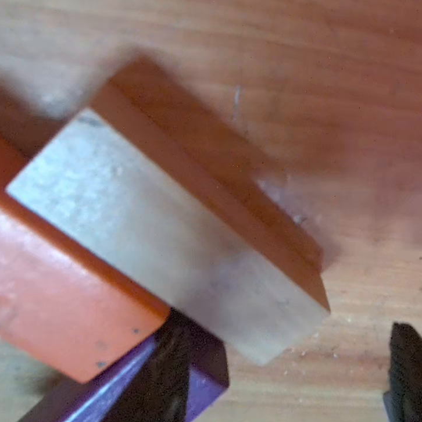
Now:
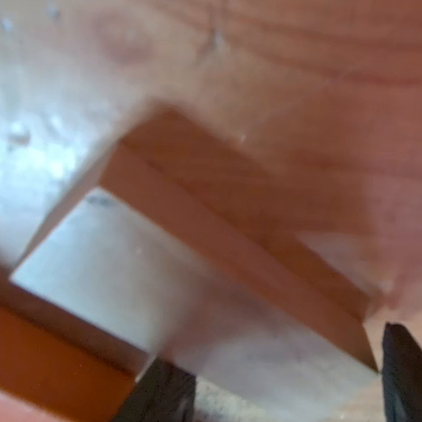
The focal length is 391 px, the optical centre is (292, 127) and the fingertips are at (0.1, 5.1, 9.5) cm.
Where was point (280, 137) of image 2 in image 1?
out of view
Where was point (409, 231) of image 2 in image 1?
[410, 104]
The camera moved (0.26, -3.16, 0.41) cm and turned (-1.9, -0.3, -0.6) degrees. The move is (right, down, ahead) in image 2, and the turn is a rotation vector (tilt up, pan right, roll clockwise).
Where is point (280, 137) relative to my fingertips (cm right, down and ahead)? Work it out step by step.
Same point in image 1: out of view, so can't triangulate
Depth by eye ≈ 7.7 cm
Right of the camera = (x - centre x) · depth / focal length = (280 - 292) · 7.7 / 391 = -0.2 cm
Down from the camera = (y - centre y) · depth / focal length = (137 - 127) · 7.7 / 391 = 0.2 cm
From the fingertips = (right, down, depth) - fingertips = (-0.2, 0.2, 7.7) - (0.1, 5.1, 9.5) = (-0.3, -4.9, -1.8) cm
Between the fingers? no
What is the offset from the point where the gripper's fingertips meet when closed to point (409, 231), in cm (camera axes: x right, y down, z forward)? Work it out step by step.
Same point in image 1: (410, 104)
Lens distortion: small
With the camera's turn undone = (410, 104) rotated by (1.9, 0.3, 0.6) degrees = (413, 92)
Shift in y = 92 - 231 = -139 px
Pixels from centre = 92 - 127 = -35 px
Depth = (focal length · move down - pixels from centre · move ahead) / shift = (391 · (-3.16) - (-35) · 0.41) / (-139) = (-1235.56 - (-14.35)) / (-139) = -1221.21 / (-139) = 8.8 cm
Right of the camera ≈ 2.7 cm
Down from the camera ≈ 2.2 cm
From the fingertips = (right, down, depth) - fingertips = (2.7, 2.2, 8.8) - (0.1, 5.1, 9.5) = (2.6, -2.9, -0.7) cm
Between the fingers? no
